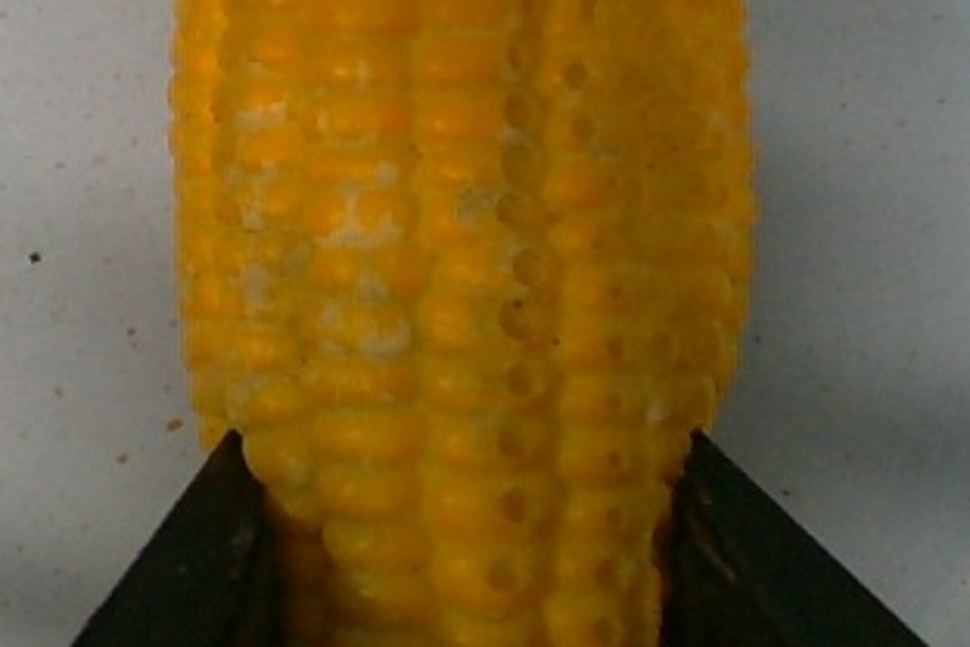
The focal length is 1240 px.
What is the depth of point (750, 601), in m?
0.076
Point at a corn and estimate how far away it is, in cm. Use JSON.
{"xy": [464, 150], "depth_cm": 7.9}
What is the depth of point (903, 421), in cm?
13.1
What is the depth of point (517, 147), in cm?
7.9
